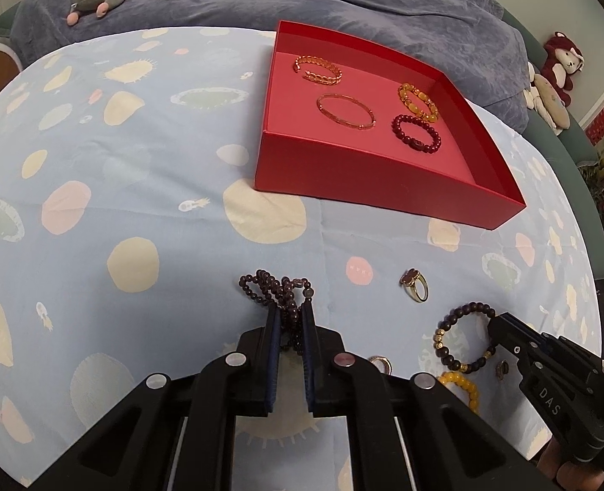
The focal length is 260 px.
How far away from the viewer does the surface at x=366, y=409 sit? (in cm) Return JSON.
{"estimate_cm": 5.3}

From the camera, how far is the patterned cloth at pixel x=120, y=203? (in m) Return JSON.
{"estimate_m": 0.139}

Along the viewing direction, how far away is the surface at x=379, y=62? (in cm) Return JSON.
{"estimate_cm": 27.7}

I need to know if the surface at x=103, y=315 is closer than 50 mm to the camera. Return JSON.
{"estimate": false}

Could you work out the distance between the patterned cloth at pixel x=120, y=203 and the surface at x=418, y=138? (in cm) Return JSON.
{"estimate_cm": 28.5}

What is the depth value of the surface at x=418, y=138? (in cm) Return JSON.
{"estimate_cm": 24.8}

